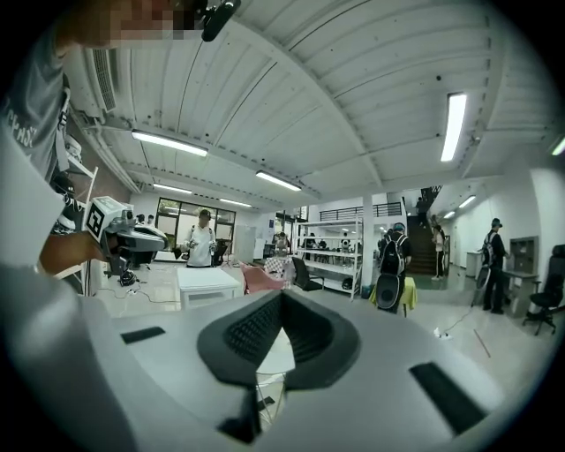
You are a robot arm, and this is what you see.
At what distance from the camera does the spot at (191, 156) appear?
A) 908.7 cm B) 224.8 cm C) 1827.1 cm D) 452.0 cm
B)
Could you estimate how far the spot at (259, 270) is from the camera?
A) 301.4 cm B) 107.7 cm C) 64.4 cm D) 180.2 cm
D)
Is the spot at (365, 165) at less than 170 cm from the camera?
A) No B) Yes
A)
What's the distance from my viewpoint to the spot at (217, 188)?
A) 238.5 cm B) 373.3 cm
B)
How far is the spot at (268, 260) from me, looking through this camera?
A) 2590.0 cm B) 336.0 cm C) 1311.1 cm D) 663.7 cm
B)
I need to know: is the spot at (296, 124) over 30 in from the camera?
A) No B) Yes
B)
